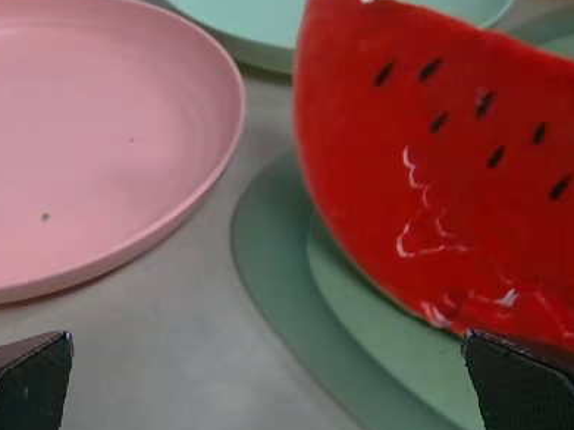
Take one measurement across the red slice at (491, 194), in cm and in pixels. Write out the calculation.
Real size ~ 7.7 cm
Edge pixels: (447, 327), (539, 51)
Apparent size = sqrt((539 - 447)**2 + (327 - 51)**2) = 291 px
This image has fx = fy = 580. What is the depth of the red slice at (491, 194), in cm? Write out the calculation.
Depth = focal length * real size / apparent size = 580 * 7.7 / 291 = 15.3 cm
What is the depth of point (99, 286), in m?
0.199
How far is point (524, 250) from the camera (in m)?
0.153
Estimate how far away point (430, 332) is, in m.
0.179
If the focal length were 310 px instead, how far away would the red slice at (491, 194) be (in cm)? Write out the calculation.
Depth = focal length * real size / apparent size = 310 * 7.7 / 291 = 8.2 cm
